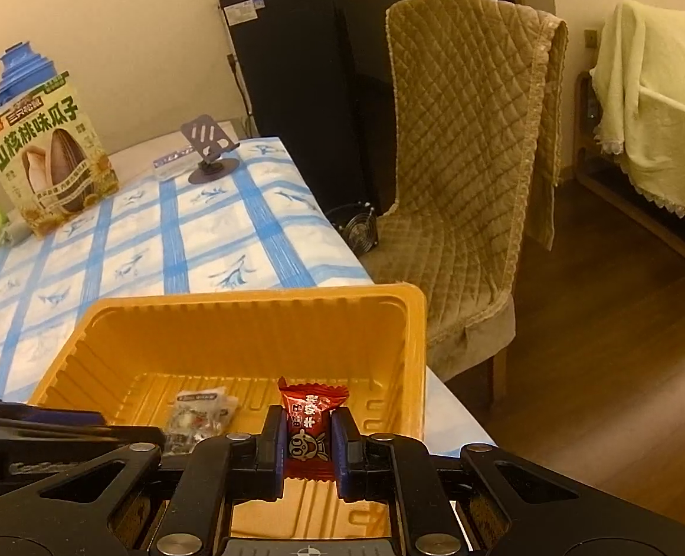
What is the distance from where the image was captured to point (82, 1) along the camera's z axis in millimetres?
976

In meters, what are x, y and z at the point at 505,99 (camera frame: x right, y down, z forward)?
(0.268, -0.293, 0.649)

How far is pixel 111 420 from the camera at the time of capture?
0.31m

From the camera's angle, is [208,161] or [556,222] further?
[556,222]

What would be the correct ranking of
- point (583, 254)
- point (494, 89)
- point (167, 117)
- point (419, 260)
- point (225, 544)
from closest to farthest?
point (225, 544)
point (494, 89)
point (419, 260)
point (167, 117)
point (583, 254)

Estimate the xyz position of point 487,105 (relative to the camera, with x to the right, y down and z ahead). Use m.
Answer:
(0.251, -0.298, 0.694)

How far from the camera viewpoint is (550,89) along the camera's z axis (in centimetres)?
59.5

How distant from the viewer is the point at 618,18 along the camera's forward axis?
125.9 cm

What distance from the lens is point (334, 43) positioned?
1028mm

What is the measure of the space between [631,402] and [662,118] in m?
1.04

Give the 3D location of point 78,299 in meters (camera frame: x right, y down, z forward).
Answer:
(-0.322, 0.021, 0.474)

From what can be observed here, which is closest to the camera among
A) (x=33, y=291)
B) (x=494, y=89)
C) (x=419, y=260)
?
(x=33, y=291)

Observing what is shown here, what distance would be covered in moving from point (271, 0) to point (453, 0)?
1.590ft

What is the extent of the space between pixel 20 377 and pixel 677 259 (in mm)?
1965

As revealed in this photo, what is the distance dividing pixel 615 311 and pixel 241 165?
4.117ft

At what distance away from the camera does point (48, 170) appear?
62.3 cm

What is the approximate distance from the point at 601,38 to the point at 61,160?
1.90 m

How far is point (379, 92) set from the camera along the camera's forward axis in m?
3.12

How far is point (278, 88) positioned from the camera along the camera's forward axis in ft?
3.46

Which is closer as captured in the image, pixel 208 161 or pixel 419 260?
pixel 208 161

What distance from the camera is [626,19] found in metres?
1.24

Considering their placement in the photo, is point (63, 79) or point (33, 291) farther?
point (63, 79)

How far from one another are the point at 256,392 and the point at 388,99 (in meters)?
3.06
